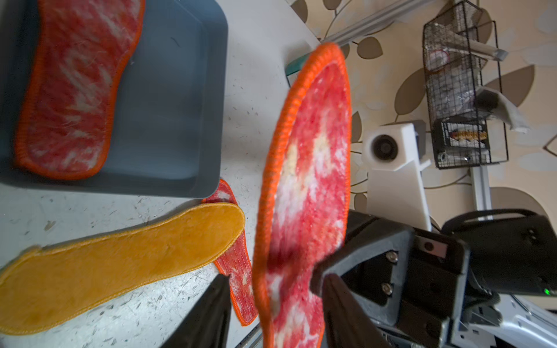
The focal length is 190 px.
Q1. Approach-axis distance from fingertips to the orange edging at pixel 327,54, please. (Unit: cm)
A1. About 3.7 cm.

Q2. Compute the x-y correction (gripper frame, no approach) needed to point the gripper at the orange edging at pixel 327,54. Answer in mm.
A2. 22 mm right / 93 mm up.

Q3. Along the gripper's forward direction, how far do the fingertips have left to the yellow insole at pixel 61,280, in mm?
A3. About 46 mm.

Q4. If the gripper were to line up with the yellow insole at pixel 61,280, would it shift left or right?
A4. Left.

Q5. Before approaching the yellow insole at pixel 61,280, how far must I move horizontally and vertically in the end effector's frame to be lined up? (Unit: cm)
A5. 18.5 cm left / 6.3 cm down.

